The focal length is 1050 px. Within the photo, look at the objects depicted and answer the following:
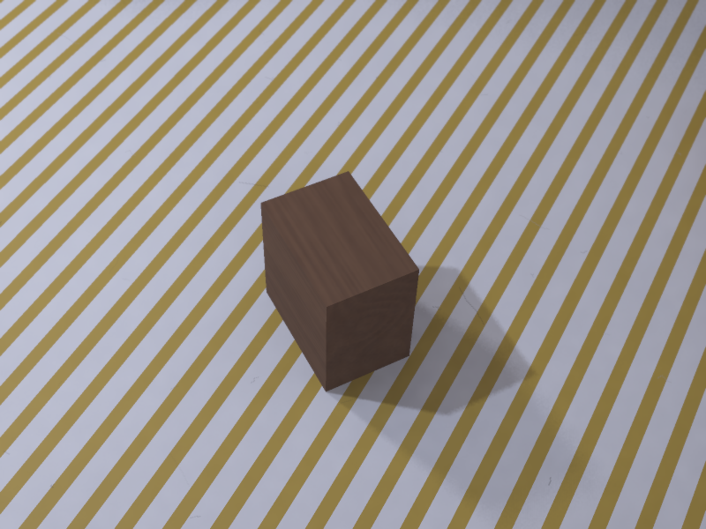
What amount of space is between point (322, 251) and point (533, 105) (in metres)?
0.140

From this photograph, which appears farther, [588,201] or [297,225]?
[588,201]

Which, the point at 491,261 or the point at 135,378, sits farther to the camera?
the point at 491,261

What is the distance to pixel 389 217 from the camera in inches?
14.11

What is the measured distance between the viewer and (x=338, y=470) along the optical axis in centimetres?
29.7

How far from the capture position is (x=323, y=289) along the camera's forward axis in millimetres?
284

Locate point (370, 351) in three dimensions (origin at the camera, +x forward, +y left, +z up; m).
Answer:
(0.309, -0.005, -0.026)

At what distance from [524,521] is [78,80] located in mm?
234

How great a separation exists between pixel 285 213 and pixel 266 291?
0.042m

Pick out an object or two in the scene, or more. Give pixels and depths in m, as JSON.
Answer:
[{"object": "block", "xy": [339, 279], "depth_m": 0.287}]

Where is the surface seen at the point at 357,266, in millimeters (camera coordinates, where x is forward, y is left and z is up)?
(290, -1, -1)

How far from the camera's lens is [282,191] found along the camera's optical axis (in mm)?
365

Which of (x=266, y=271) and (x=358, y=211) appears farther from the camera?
(x=266, y=271)

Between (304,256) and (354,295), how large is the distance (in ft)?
0.064

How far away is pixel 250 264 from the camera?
0.344 meters

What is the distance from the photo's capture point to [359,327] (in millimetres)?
296

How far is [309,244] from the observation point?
29.4 cm

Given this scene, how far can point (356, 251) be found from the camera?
0.293 metres
